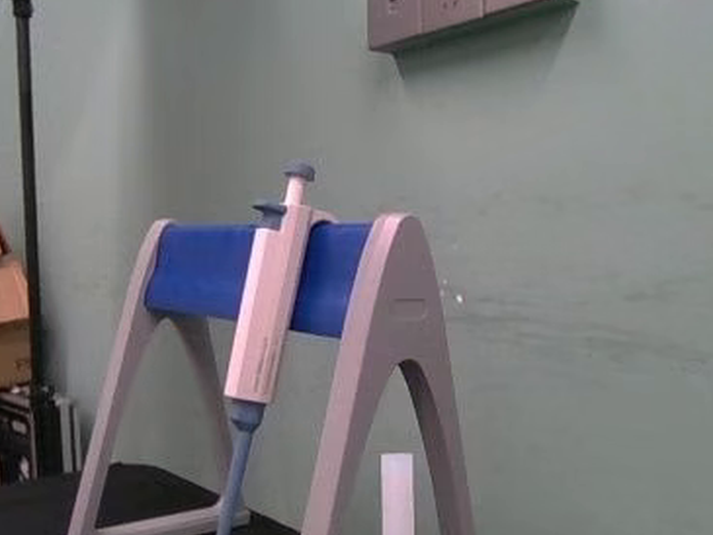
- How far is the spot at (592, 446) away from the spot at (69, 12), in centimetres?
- Somewhere around 149.6 centimetres.
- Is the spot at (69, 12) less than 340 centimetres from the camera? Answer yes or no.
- Yes
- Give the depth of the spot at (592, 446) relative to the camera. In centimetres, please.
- I'd say 75.6 centimetres.
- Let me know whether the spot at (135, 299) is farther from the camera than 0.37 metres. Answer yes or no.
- Yes
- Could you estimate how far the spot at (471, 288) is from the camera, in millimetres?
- About 872 millimetres.
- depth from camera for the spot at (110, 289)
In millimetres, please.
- Close to 1642 millimetres.
